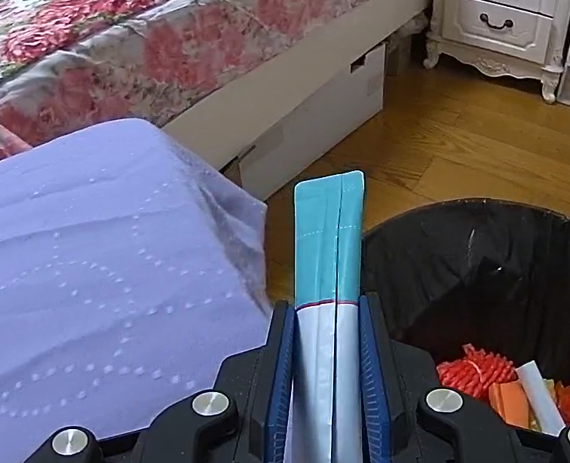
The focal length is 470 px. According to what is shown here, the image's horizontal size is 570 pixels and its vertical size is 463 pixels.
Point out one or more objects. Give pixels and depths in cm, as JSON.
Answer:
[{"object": "teal sachet", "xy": [329, 251], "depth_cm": 12.7}]

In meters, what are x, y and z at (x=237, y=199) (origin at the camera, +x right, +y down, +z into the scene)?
(-0.039, -0.026, 0.378)

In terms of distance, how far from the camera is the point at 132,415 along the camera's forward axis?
0.545 ft

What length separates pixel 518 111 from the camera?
4.718 ft

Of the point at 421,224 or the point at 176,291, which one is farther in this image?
the point at 421,224

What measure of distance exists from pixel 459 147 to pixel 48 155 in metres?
1.237

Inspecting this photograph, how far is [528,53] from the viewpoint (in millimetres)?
1386

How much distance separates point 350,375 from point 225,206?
0.269 meters

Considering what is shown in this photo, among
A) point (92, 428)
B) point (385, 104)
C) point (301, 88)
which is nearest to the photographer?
point (92, 428)

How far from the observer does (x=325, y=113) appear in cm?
121.8

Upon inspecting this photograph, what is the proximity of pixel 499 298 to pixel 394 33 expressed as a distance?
1298 millimetres

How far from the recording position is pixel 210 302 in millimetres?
203

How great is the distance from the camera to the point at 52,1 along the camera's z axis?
23.74 inches

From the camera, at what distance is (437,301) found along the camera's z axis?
0.330m

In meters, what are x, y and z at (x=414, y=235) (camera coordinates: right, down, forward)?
(0.096, 0.004, 0.334)

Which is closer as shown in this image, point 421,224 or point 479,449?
point 479,449

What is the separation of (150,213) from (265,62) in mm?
720

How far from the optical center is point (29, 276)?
0.728ft
